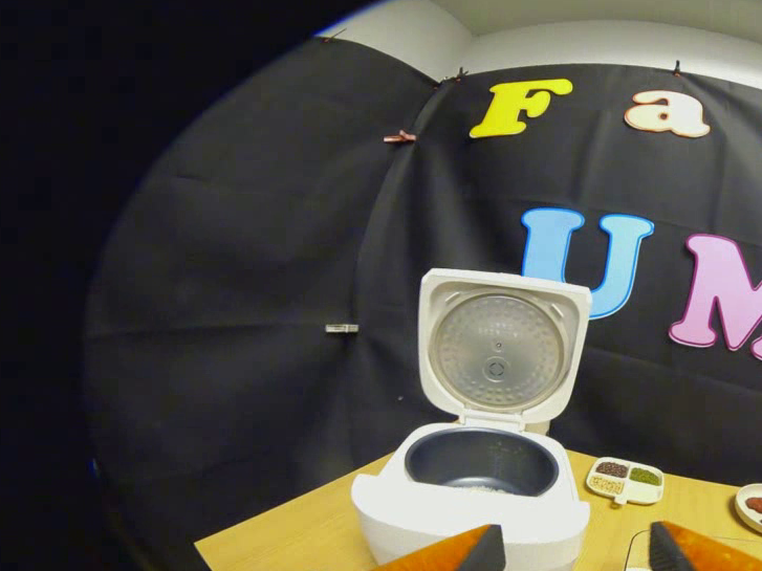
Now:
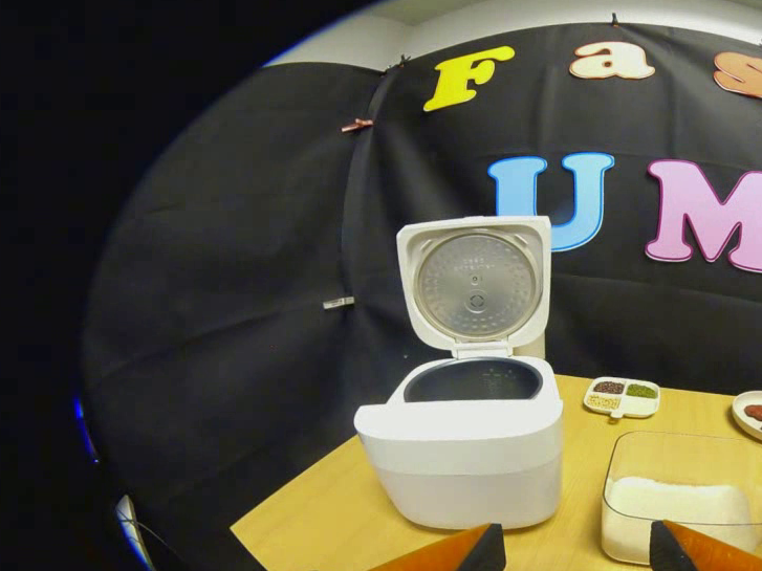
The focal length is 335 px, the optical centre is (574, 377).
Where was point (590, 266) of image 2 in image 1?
[611, 340]
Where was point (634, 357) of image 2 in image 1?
[641, 440]
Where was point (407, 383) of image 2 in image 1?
[408, 446]
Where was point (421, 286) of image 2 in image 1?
[439, 341]
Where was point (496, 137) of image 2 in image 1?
[537, 181]
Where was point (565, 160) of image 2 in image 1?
[603, 220]
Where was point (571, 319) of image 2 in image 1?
[583, 393]
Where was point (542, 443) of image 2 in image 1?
[562, 550]
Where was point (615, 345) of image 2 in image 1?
[624, 425]
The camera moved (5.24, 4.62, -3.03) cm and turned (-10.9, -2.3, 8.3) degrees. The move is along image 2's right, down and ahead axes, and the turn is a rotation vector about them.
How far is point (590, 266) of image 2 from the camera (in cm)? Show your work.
Match in image 1: (611, 340)
Lens distortion: too large to triangulate
Depth ≈ 78.2 cm
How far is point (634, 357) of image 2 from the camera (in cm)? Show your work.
Match in image 1: (641, 440)
Lens distortion: too large to triangulate
Depth ≈ 84.4 cm
